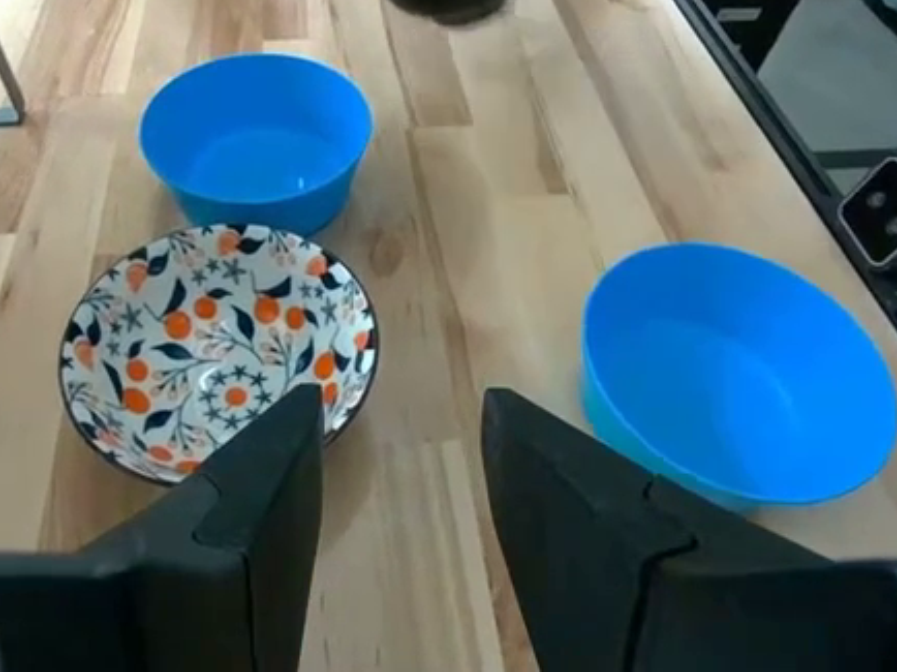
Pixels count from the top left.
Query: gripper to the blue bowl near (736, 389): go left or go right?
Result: Going by the photo, right.
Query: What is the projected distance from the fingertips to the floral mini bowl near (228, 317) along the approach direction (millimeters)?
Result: Close to 189 mm.
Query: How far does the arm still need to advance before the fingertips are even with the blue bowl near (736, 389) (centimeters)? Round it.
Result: 18 cm more.
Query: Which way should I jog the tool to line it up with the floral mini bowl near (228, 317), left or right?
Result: Left, that's it.
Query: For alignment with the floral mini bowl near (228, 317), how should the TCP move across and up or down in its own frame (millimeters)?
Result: The gripper should go 68 mm left and 54 mm down.
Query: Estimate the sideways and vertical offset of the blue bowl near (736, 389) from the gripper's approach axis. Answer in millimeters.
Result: To center the blue bowl near (736, 389) on the tool axis, the gripper moves 166 mm right and 86 mm down.
